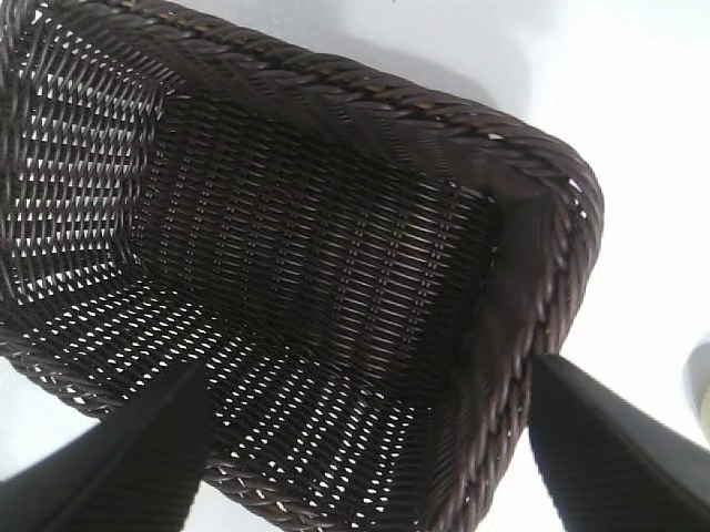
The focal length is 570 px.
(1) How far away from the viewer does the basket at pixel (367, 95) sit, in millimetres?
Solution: Looks like 220 mm.
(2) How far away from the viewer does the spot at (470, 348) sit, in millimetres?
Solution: Looks like 292 mm.
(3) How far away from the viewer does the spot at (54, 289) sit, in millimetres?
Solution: Looks like 331 mm.
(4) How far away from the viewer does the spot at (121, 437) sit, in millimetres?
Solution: Looks like 87 mm.
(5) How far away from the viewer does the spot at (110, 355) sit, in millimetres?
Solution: Looks like 304 mm.
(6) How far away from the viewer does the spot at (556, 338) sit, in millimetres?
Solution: Looks like 200 mm.
